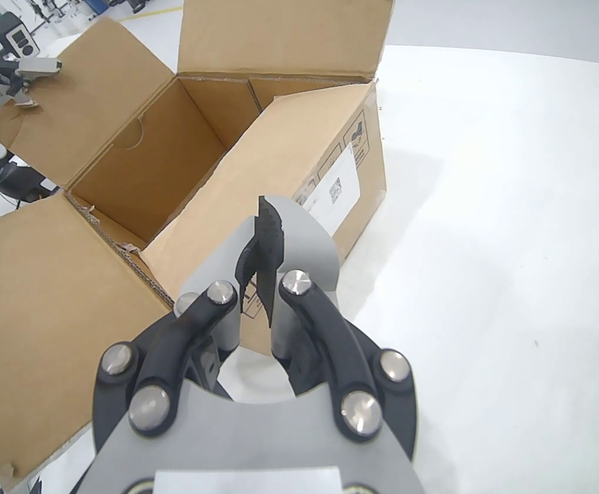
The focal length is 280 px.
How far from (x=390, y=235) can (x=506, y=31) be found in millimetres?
1611

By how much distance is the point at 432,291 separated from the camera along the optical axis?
294 millimetres

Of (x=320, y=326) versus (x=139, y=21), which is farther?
(x=139, y=21)

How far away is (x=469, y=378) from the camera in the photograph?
0.26 m

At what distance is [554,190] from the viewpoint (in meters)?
0.30

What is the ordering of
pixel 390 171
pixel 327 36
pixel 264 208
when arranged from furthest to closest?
pixel 390 171 → pixel 327 36 → pixel 264 208

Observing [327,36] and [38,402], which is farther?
[327,36]

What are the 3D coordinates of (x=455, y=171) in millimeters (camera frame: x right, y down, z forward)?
(183, -89, 341)

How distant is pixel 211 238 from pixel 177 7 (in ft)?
15.03

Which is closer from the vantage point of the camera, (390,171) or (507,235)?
(507,235)

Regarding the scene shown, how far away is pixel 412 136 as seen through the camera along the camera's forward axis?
0.38 metres

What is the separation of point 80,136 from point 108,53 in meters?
0.12

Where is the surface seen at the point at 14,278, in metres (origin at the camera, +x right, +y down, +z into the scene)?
(-0.236, 0.028, 0.199)

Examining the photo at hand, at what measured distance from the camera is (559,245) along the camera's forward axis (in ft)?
0.90

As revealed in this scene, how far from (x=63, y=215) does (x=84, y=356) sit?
0.559 feet

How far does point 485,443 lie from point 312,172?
0.25 metres

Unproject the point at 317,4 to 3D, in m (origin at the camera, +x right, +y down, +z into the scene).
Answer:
(0.018, -0.214, 0.225)

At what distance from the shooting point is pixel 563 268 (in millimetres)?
267

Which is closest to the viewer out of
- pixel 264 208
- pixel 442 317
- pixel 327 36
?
pixel 264 208

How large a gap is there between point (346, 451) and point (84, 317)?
7.94 inches

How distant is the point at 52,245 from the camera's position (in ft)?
0.73

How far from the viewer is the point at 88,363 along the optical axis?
0.534 ft

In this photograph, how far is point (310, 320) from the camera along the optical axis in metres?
0.08
